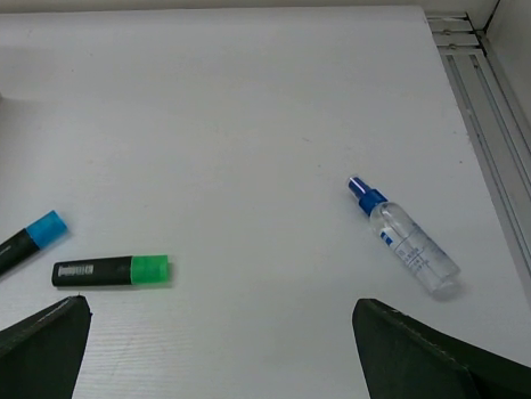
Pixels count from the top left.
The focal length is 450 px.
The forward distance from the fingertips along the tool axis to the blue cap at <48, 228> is 8 inches.
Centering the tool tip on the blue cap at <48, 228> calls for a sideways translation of 6 inches to the left.
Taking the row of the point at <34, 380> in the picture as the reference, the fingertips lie above it.
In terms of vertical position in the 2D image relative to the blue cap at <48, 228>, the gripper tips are further down.
